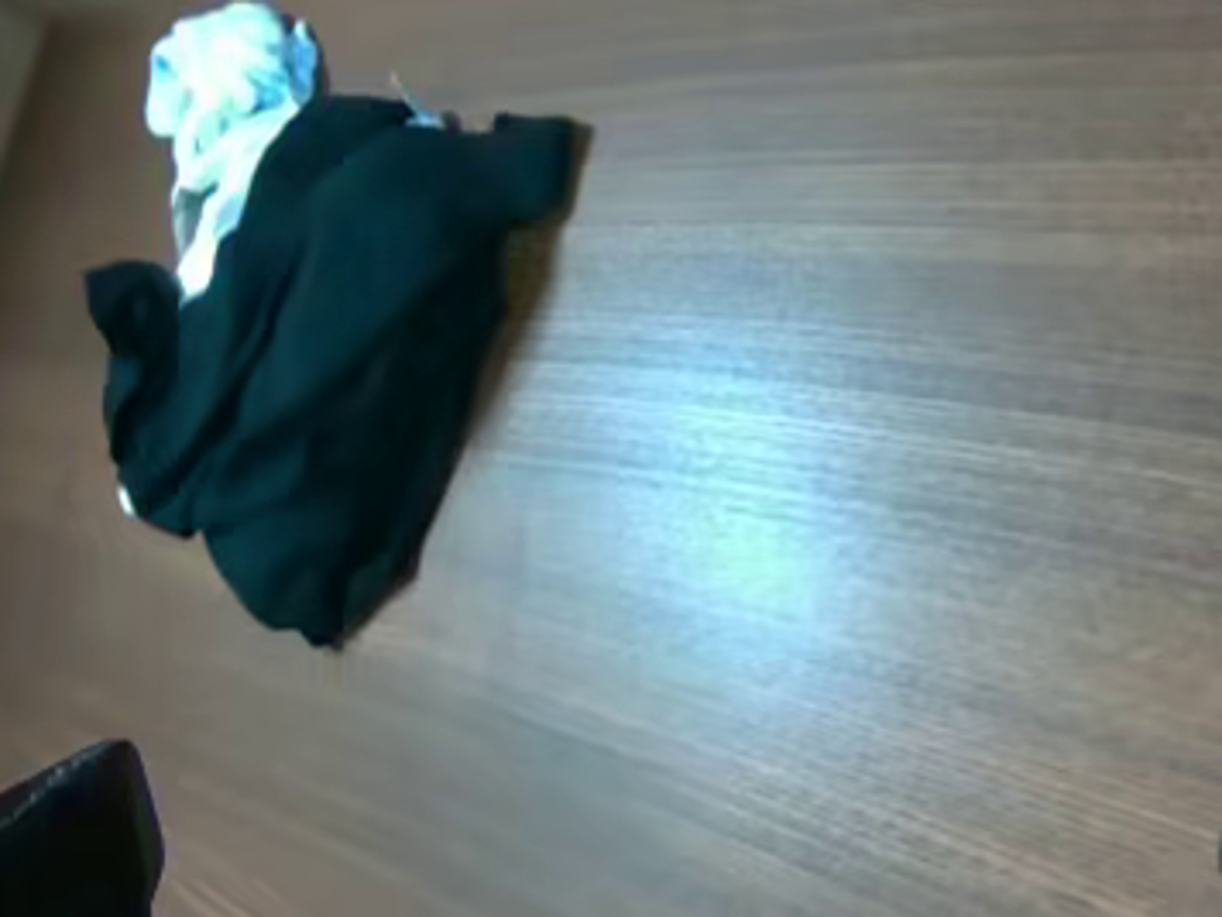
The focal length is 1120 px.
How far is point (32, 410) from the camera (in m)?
0.760
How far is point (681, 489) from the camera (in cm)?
44.8
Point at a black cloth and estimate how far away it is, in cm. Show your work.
Pixel: (290, 393)
Edges: (203, 534), (383, 100)
Size in pixels = √((383 − 203)² + (534 − 100)²) = 470 px
Actual size ≈ 22.8 cm
Depth = focal length × actual size / size in pixels = 1120 × 22.8 / 470 = 54.3 cm
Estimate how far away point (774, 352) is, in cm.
44.0
